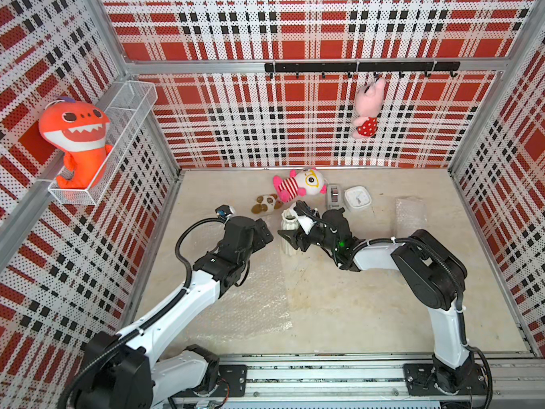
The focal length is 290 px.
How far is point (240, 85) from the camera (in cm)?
98.8
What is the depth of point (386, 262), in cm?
62.8
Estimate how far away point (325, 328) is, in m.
0.837
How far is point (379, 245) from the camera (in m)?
0.659
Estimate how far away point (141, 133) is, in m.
1.048
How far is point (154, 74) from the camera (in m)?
0.953
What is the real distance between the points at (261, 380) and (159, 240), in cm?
59.1
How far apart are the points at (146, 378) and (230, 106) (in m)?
0.866
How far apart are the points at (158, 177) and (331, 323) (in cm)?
84.9
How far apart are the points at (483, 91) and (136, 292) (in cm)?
133.9
